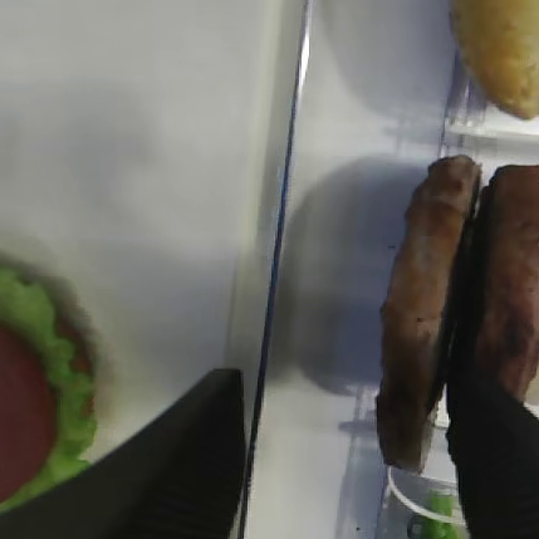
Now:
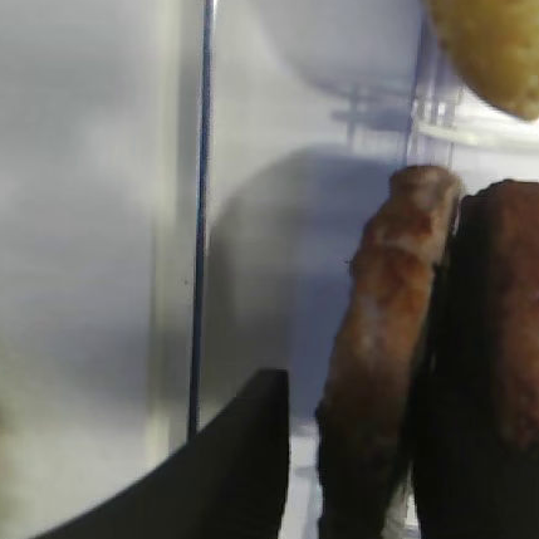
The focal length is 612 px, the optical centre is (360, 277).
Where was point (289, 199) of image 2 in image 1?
[348, 196]
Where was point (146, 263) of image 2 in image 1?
[233, 243]
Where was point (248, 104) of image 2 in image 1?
[320, 122]
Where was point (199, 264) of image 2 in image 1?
[274, 246]
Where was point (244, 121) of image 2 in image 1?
[317, 135]
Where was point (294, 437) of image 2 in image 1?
[339, 396]
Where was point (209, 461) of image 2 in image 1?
on the gripper
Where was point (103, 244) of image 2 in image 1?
[202, 227]
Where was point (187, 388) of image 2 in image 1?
[257, 349]
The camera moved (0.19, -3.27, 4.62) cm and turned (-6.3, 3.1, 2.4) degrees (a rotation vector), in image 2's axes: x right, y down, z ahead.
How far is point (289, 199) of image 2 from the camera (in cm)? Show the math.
Match in image 1: (348, 196)
Lens distortion: small
Corrected for the turn = (348, 196) rotated by (6.3, -3.1, -2.4) degrees = (309, 127)
Shift in y = 127 − 199 = -72 px
Pixels from centre = 127 − 277 = -150 px
Depth = (focal length × move down − pixels from centre × move ahead) ÷ shift = (612 × (-3.27) − (-150) × 4.62) ÷ (-72) = (-2001.24 − (-693)) ÷ (-72) = -1308.24 ÷ (-72) = 18.2 cm
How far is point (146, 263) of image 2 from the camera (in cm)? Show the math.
Match in image 1: (233, 243)
Lens distortion: small
Corrected for the turn = (233, 243) rotated by (6.3, -3.1, -2.4) degrees = (193, 180)
Shift in y = 180 − 263 = -83 px
Pixels from centre = 180 − 277 = -97 px
Depth = (focal length × move down − pixels from centre × move ahead) ÷ shift = (612 × (-3.27) − (-97) × 4.62) ÷ (-83) = (-2001.24 − (-448.14)) ÷ (-83) = -1553.1 ÷ (-83) = 18.7 cm
